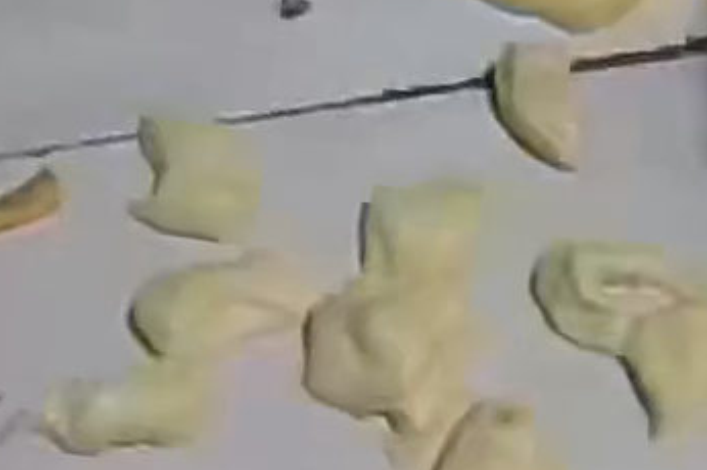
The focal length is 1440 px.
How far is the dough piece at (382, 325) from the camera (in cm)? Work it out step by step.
Endpoints: (430, 182), (419, 469)
Physical size ≈ 11.4 cm
Apparent size = √((430 - 419)² + (469 - 182)²) = 287 px
Distance from the camera = focal length · physical size / apparent size = 1440 · 11.4 / 287 = 57.2 cm
